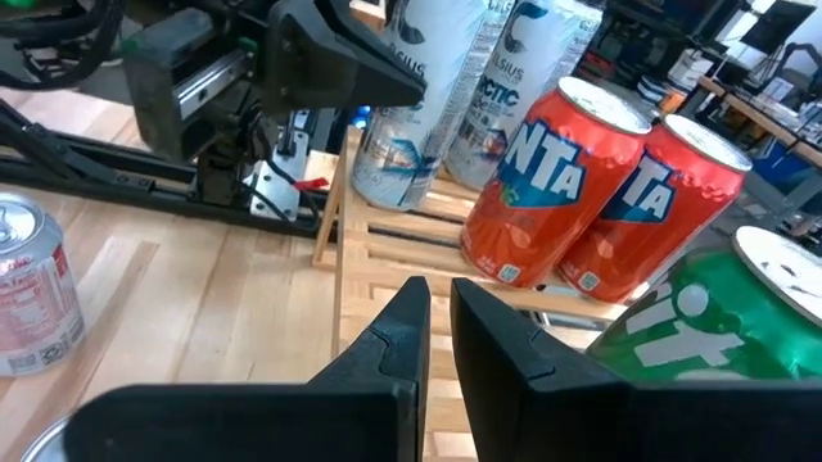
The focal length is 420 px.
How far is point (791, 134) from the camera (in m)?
2.411
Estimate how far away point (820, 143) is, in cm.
237.3
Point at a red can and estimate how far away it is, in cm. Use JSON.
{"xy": [572, 155], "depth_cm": 20.7}
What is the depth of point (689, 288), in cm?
14.4
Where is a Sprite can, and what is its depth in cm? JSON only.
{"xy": [726, 321], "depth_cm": 13.1}
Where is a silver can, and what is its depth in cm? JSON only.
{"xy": [41, 316], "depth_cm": 26.2}
